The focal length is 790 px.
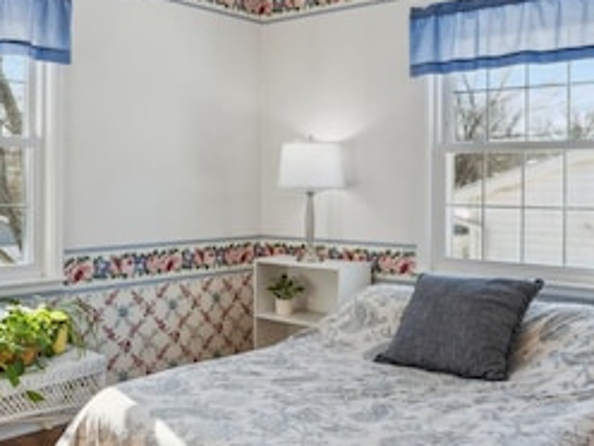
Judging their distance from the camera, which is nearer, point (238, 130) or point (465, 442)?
point (465, 442)

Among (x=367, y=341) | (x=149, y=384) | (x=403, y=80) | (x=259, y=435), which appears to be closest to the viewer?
(x=259, y=435)

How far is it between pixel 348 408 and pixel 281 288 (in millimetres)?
1886

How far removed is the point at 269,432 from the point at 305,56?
9.47ft

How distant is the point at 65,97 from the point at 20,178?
469 mm

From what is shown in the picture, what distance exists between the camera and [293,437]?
2418 millimetres

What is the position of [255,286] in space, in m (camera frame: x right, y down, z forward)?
(-0.25, 0.37, 4.63)

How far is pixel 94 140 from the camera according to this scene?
4.09m

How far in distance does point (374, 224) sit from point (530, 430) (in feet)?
6.92

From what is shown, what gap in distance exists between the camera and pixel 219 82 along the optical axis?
4.76 metres

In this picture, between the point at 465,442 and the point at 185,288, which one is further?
the point at 185,288

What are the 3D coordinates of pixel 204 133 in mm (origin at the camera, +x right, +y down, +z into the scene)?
(-556, -540, 4685)

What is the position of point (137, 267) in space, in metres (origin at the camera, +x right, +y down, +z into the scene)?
(-0.88, 0.24, 4.31)

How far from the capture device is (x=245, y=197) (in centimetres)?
495

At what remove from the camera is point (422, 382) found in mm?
3127

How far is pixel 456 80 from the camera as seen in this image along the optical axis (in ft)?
13.9

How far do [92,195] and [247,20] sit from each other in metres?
1.61

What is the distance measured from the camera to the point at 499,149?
4.10 meters

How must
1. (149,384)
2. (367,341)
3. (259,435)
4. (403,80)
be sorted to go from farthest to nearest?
(403,80)
(367,341)
(149,384)
(259,435)

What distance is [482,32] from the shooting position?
4.03 meters

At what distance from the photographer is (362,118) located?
14.9 feet

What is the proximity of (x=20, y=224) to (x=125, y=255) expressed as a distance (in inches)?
24.1
